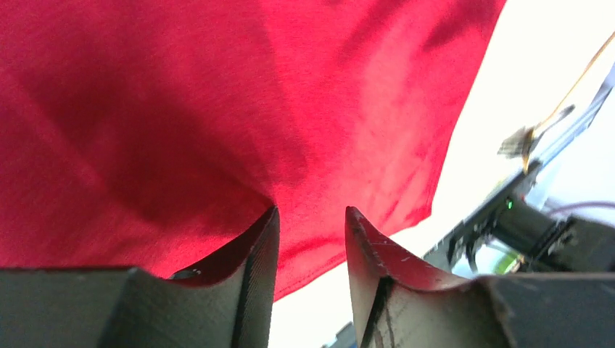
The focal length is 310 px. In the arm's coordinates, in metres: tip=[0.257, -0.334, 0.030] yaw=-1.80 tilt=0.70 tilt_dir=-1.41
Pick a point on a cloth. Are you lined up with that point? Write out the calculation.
Cloth: at (197, 112)
Spot straight below the gripper: (296, 200)
Error right in the image ≈ -0.038 m
Error up in the image ≈ 0.059 m
Image right, in the arm's axes = (cos(yaw), sin(yaw)) = (cos(-1.80), sin(-1.80)) = (-0.227, -0.974)
Image up, in the arm's axes = (-sin(yaw), cos(yaw)) = (0.974, -0.227)
Move = error right × image right + error up × image up = -0.038 × (-0.227, -0.974) + 0.059 × (0.974, -0.227) = (0.066, 0.024) m
Target = tip + move = (0.257, -0.334) + (0.066, 0.024) = (0.323, -0.310) m
Distance to move = √(0.066² + 0.024²) = 0.070 m
Lined up (within 0.02 m)? 0.070 ≥ 0.02, so no
